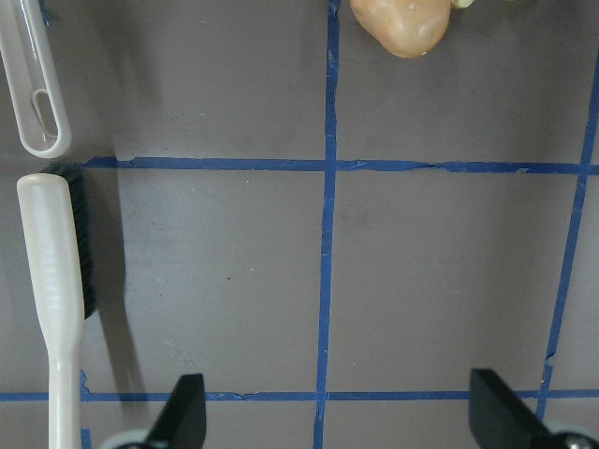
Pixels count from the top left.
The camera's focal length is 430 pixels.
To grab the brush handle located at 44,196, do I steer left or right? left
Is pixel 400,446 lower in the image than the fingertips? yes
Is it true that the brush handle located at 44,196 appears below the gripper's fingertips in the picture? no
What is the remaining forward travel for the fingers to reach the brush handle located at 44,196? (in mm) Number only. 193
